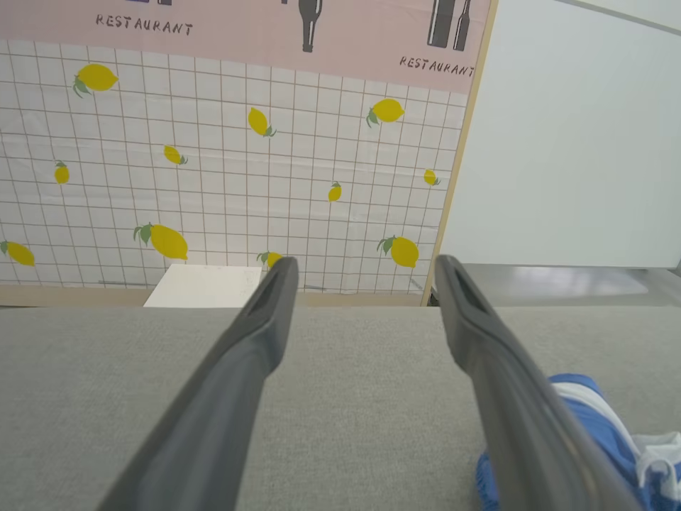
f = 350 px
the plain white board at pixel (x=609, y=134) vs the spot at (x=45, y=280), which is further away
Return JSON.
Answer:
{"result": "plain white board at pixel (x=609, y=134)"}
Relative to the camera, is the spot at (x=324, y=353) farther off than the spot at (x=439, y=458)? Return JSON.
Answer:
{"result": true}
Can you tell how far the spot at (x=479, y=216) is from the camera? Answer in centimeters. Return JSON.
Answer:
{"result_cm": 110.4}
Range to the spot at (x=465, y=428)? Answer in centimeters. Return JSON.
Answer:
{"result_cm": 27.3}
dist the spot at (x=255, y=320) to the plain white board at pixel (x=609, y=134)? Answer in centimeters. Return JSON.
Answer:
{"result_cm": 133.2}
